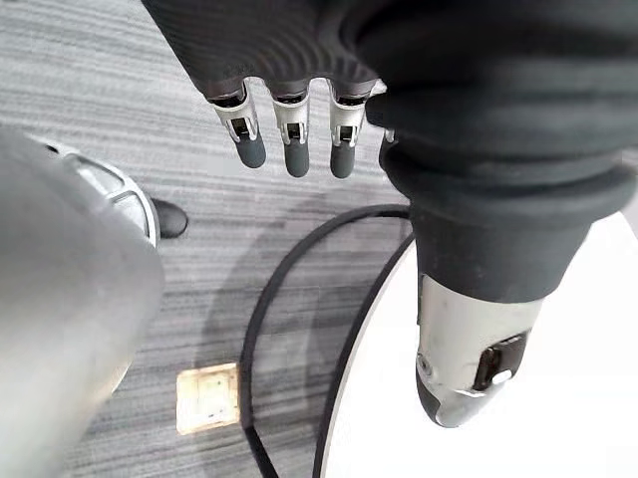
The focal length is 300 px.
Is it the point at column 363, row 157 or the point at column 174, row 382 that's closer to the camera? point at column 174, row 382
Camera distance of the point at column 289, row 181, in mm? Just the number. 624
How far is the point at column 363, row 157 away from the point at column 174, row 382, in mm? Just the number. 593
